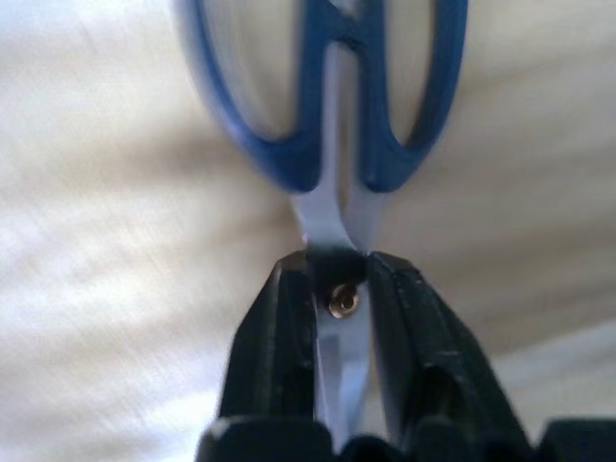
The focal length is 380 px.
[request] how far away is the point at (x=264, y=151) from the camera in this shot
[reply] 0.089 m.
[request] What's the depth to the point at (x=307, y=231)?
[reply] 0.096 m.
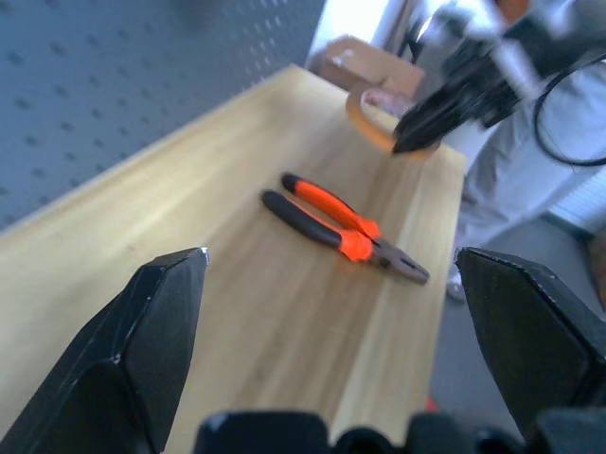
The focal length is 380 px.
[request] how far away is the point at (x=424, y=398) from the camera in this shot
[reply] 0.249 m.
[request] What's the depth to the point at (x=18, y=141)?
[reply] 0.209 m.
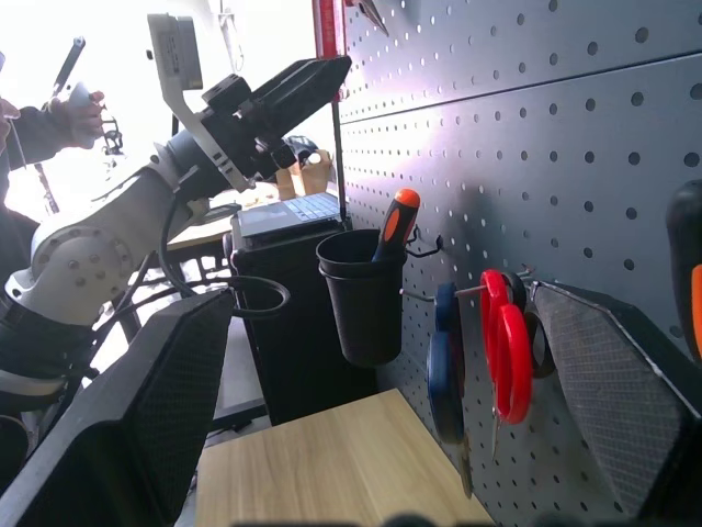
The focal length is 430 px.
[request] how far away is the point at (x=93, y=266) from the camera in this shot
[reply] 0.281 m.
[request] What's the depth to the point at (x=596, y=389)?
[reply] 0.079 m.
